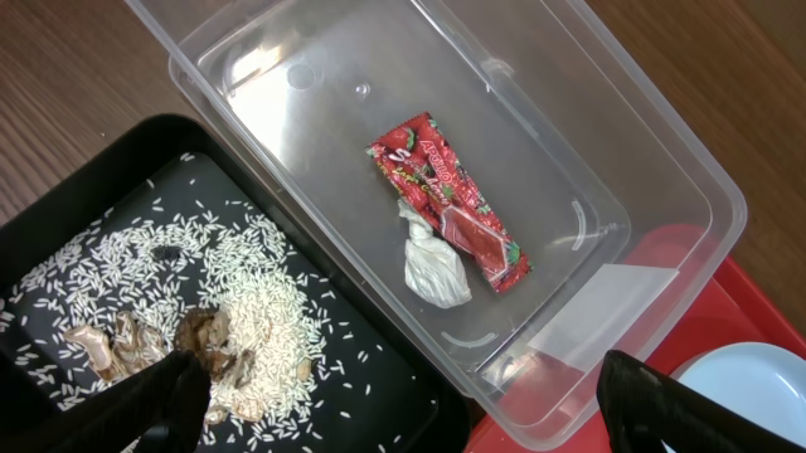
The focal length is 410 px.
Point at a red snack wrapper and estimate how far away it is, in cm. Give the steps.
Location: (412, 152)
Endpoints: (394, 129), (515, 282)
Size in pixels = √((515 − 394)² + (282 − 129)²) = 195 px
True size ≈ 13.4 cm
Depth = focal length × true size / size in pixels = 410 × 13.4 / 195 = 28.2 cm
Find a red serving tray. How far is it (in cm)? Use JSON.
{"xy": [732, 315], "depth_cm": 32.9}
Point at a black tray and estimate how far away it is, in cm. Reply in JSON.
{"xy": [412, 408], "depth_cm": 27.7}
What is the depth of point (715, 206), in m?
0.23
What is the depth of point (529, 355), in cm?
28.1
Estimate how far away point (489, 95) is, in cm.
31.7
